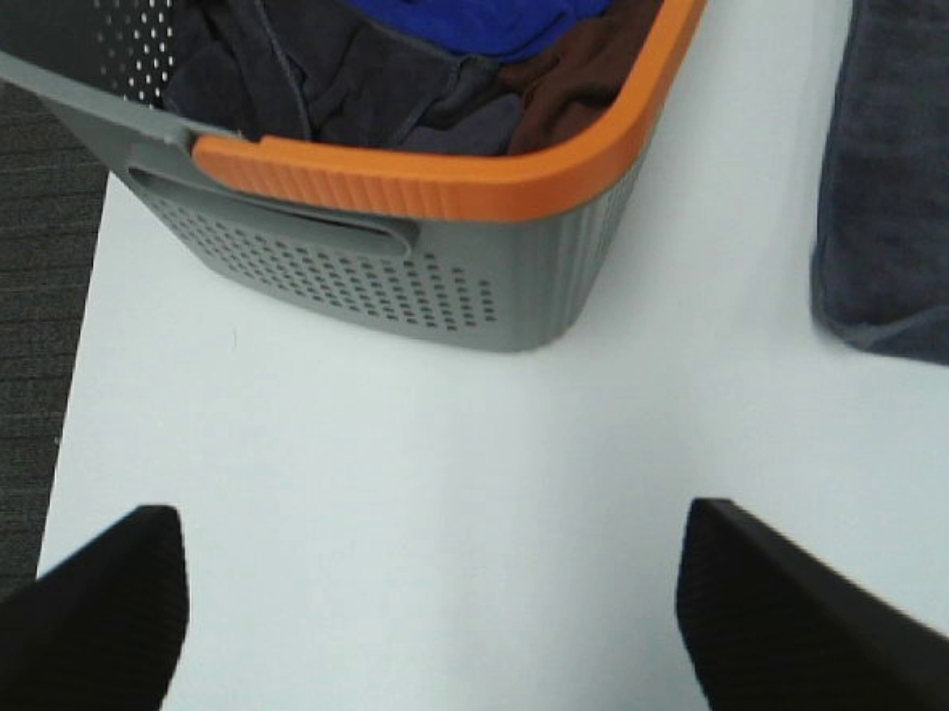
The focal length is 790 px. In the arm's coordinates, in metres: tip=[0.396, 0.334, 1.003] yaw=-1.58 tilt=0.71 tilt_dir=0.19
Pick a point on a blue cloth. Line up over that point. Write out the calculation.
Blue cloth: at (507, 31)
Where the gripper would land: (511, 603)
Gap right in the image ≈ 0.006 m
Gap up in the image ≈ 0.308 m
Image right, in the arm's axes = (cos(yaw), sin(yaw)) = (cos(-1.58), sin(-1.58)) = (-0.009, -1.000)
Image up, in the arm's axes = (-sin(yaw), cos(yaw)) = (1.000, -0.009)
Move = gap right × image right + gap up × image up = 0.006 × (-0.009, -1.000) + 0.308 × (1.000, -0.009) = (0.308, -0.009) m
New position = tip + move = (0.396, 0.334) + (0.308, -0.009) = (0.704, 0.325) m
Distance to move = √(0.308² + (-0.009)²) = 0.308 m
Lined up before the move (within 0.02 m)? 0.308 ≥ 0.02, so no
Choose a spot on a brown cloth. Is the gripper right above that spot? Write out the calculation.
Brown cloth: at (571, 81)
Where the gripper would land: (511, 603)
Gap right in the image ≈ 0.037 m
Gap up in the image ≈ 0.230 m
Image right, in the arm's axes = (cos(yaw), sin(yaw)) = (cos(-1.58), sin(-1.58)) = (-0.009, -1.000)
Image up, in the arm's axes = (-sin(yaw), cos(yaw)) = (1.000, -0.009)
Move = gap right × image right + gap up × image up = 0.037 × (-0.009, -1.000) + 0.230 × (1.000, -0.009) = (0.230, -0.039) m
New position = tip + move = (0.396, 0.334) + (0.230, -0.039) = (0.626, 0.295) m
Distance to move = √(0.230² + (-0.039)²) = 0.233 m
Lined up (within 0.02 m)? 0.233 ≥ 0.02, so no
